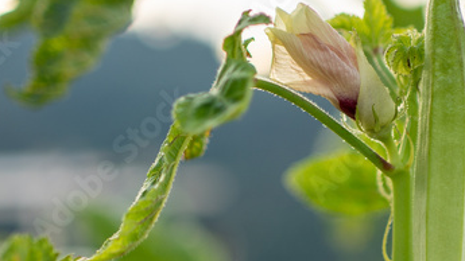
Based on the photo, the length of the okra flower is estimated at 52 mm.
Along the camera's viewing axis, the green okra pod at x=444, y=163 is 332 mm out.
